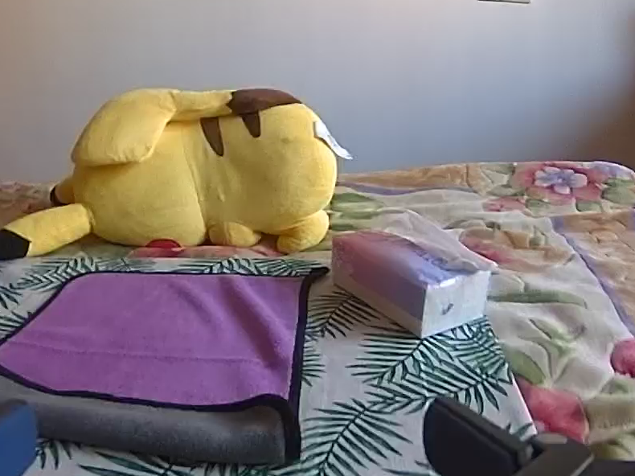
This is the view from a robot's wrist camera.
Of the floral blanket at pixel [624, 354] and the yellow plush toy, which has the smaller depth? The floral blanket.
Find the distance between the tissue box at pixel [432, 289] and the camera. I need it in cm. 51.3 centimetres.
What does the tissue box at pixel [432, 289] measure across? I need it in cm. 8.5 centimetres.
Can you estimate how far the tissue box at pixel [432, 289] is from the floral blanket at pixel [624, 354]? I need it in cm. 22.5 centimetres.
